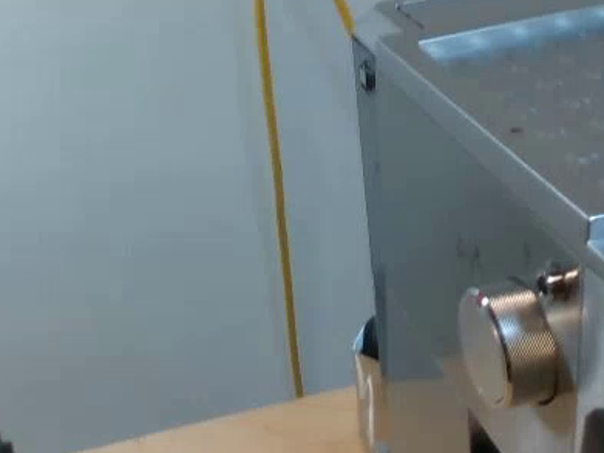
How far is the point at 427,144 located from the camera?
33.4 cm

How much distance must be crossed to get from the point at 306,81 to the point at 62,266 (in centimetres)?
36.0

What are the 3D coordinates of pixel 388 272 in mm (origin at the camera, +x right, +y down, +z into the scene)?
(38, 21, 417)

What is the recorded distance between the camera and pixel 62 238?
3.578 feet

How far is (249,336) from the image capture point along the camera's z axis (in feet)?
3.989

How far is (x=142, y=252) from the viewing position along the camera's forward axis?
112.4 cm

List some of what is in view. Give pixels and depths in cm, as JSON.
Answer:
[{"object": "knob", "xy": [508, 344], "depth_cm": 26.4}, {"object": "espresso machine", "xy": [567, 116], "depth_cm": 29.7}]

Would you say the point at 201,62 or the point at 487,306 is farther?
the point at 201,62

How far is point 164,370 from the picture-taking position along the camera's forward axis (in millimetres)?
1204

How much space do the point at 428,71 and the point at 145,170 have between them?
78.4 centimetres

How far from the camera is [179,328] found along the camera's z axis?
118.3 cm

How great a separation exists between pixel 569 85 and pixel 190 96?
0.783 meters

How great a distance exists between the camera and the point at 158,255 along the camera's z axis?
3.711 feet

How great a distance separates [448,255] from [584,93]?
70 mm

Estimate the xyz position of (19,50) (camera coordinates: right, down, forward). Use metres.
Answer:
(-0.301, -0.187, 1.007)

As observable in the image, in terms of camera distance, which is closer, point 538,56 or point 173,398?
point 538,56

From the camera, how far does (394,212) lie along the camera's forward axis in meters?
0.392

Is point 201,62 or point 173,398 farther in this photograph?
point 173,398
